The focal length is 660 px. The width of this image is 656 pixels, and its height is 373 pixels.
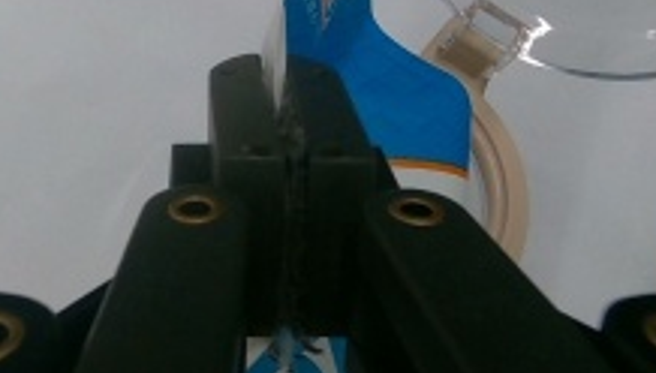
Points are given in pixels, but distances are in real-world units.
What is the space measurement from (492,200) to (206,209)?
11.7 cm

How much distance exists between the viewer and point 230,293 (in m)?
0.065

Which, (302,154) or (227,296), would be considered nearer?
(227,296)

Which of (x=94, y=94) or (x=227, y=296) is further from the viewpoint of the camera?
(x=94, y=94)

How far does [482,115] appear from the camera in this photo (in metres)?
0.183

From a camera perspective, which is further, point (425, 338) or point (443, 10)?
point (443, 10)

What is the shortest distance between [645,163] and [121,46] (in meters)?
0.229

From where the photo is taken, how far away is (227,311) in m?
0.063

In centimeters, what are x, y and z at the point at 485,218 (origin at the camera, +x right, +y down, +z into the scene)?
(4.1, 0.8, 18.4)

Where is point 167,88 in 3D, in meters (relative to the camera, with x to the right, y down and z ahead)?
(-0.067, -0.040, 0.262)

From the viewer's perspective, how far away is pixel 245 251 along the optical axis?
0.072m

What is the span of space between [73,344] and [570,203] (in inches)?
10.13

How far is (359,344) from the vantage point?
0.088 m

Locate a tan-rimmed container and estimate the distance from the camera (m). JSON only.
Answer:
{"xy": [501, 178], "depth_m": 0.181}

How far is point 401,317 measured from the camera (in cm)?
7.1

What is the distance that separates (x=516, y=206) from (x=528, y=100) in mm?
129

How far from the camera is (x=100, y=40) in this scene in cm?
26.0

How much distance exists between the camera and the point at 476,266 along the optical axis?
7.3cm
